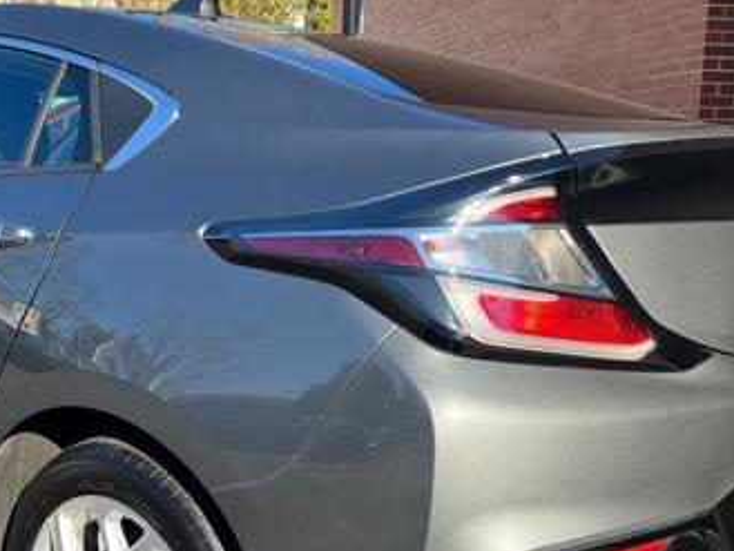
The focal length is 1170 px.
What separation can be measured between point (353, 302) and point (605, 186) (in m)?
0.47

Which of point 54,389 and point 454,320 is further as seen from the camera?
point 54,389

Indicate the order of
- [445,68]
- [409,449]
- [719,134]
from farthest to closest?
1. [445,68]
2. [719,134]
3. [409,449]

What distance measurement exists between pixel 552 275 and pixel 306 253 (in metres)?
0.39

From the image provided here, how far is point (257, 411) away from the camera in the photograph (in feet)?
6.33

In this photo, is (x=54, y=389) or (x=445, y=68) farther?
(x=445, y=68)

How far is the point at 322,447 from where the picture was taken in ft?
6.14

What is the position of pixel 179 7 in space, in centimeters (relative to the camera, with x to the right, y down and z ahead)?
(-50, -71, 309)

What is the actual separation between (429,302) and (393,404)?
17cm

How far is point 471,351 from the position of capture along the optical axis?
1.83 m

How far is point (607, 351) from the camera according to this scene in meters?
1.93

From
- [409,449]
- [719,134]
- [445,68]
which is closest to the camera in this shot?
[409,449]

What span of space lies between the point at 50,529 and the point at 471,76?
134 centimetres

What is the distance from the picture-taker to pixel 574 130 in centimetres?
207

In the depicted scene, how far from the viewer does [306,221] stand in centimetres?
196

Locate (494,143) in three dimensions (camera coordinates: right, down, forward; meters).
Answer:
(0.21, -0.22, 1.98)

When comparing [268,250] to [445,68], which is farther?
[445,68]

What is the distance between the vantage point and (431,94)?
7.52ft

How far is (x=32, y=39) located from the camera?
8.75 ft

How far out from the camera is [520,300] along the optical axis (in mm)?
1870

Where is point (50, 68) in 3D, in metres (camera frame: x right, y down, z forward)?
(-0.71, -0.47, 2.60)

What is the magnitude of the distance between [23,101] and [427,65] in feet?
3.03

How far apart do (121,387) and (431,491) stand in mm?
636
